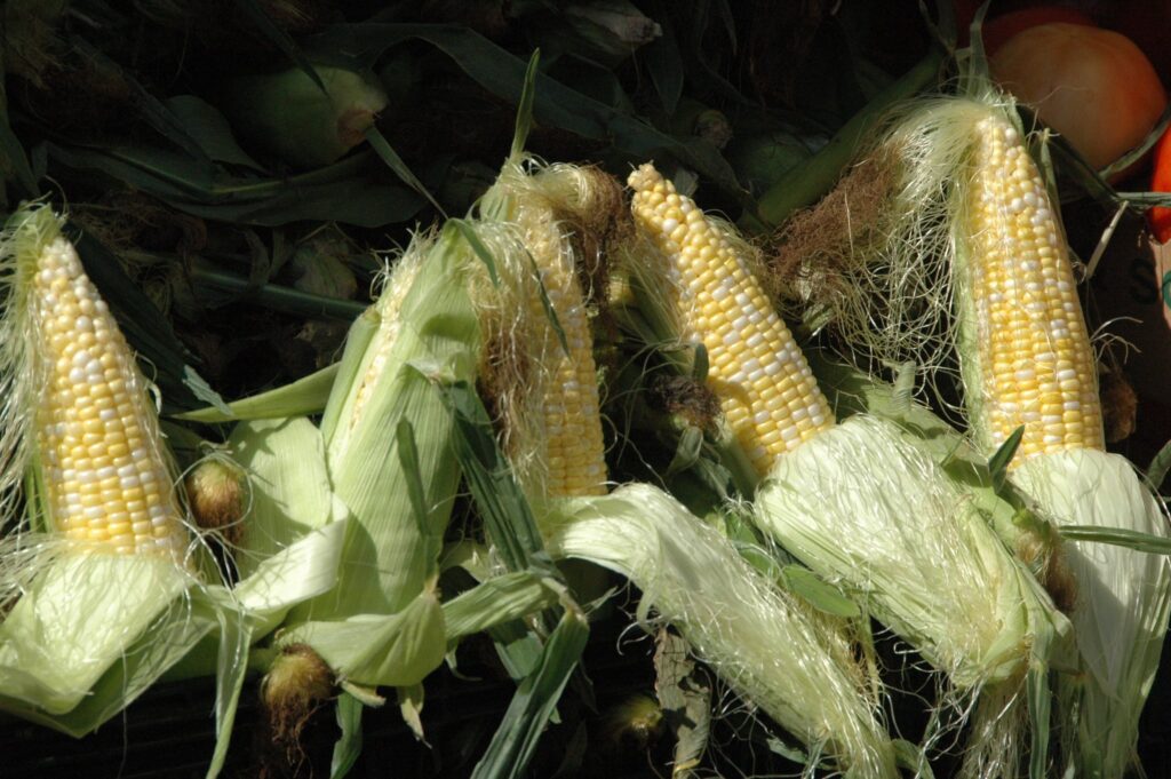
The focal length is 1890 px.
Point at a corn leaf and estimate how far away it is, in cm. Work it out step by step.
Pixel: (512, 89)
Opposite edges: (333, 26), (740, 188)
Size in the image = sqrt((740 - 333)**2 + (188 - 26)**2) = 438 px
Physical size ~ 14.9 cm
Distance = focal length * physical size / size in the image = 1890 * 14.9 / 438 = 64.3 cm
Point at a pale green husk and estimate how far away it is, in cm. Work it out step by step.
Pixel: (380, 476)
Opposite edges: (361, 683), (429, 237)
Size in the image = sqrt((429 - 361)**2 + (683 - 237)**2) = 451 px
Physical size ~ 12.7 cm
Distance = focal length * physical size / size in the image = 1890 * 12.7 / 451 = 53.2 cm
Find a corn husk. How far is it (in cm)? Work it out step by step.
Pixel: (731, 619)
Opposite edges: (576, 499), (895, 773)
Size in the image = sqrt((895 - 576)**2 + (773 - 499)**2) = 421 px
Physical size ~ 12.2 cm
Distance = focal length * physical size / size in the image = 1890 * 12.2 / 421 = 54.8 cm
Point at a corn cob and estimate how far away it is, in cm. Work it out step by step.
Pixel: (850, 479)
Opposite edges: (630, 180), (1019, 746)
Size in the image = sqrt((1019 - 630)**2 + (746 - 180)**2) = 687 px
Physical size ~ 21.0 cm
Distance = focal length * physical size / size in the image = 1890 * 21.0 / 687 = 57.8 cm
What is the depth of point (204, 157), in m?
0.601
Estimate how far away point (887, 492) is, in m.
0.577
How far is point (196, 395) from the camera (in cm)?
55.6
